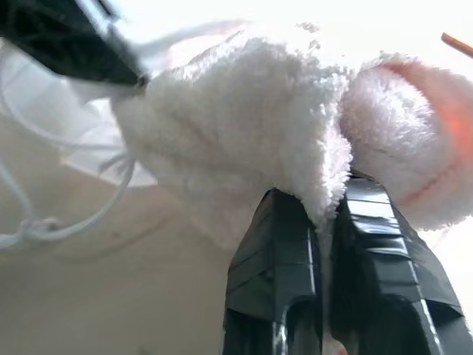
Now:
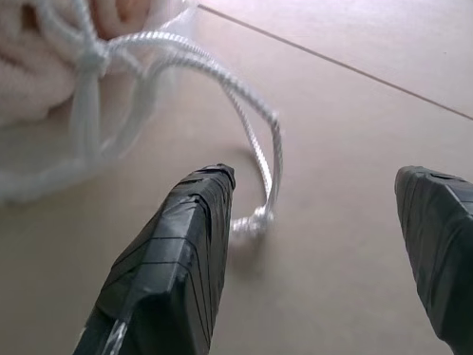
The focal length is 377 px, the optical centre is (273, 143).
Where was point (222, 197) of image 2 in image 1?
on the gripper
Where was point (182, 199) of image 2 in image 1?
on the gripper
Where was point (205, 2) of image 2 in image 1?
hidden
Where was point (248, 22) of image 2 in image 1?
hidden
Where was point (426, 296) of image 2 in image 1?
on the gripper
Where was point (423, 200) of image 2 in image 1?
on the gripper
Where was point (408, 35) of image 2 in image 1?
out of view
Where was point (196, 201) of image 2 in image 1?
on the gripper
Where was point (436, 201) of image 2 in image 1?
on the gripper
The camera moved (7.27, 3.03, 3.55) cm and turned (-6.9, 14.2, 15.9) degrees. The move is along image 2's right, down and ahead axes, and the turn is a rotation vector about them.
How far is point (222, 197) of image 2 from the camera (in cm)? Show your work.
In image 1: it moves with the camera, so can't triangulate
Estimated depth ≈ 8.8 cm
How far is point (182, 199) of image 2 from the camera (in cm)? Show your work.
In image 1: it moves with the camera, so can't triangulate
Estimated depth ≈ 7.4 cm
